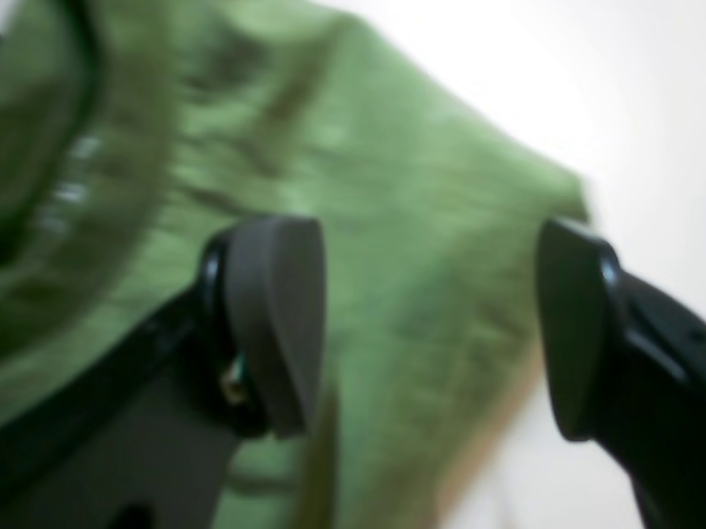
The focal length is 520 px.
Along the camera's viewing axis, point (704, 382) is 58 mm out.
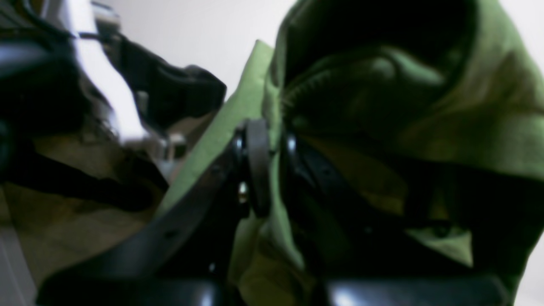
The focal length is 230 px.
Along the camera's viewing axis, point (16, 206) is 1193 mm out.
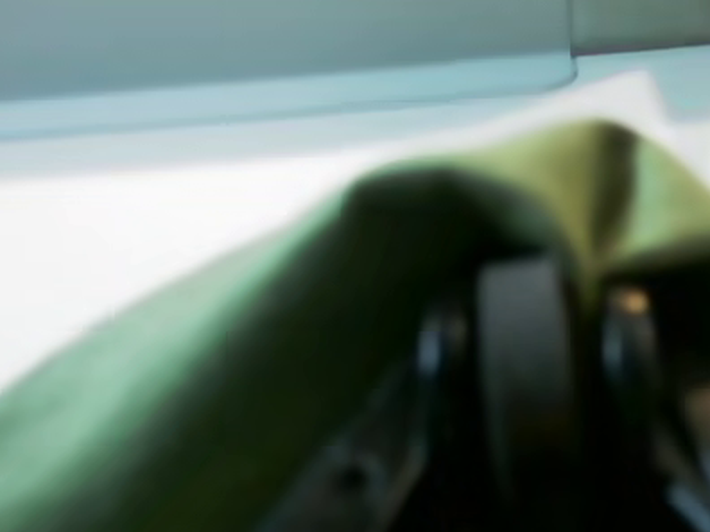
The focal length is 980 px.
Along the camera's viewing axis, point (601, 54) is 639 mm out.
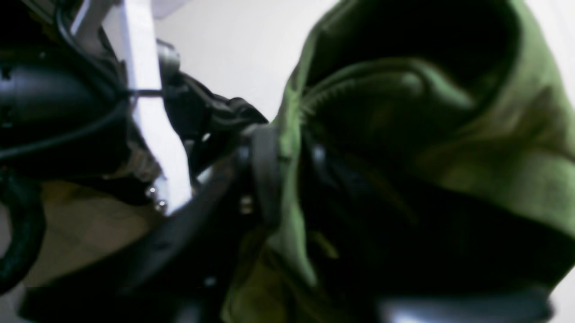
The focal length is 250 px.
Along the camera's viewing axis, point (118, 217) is 1081 mm out.
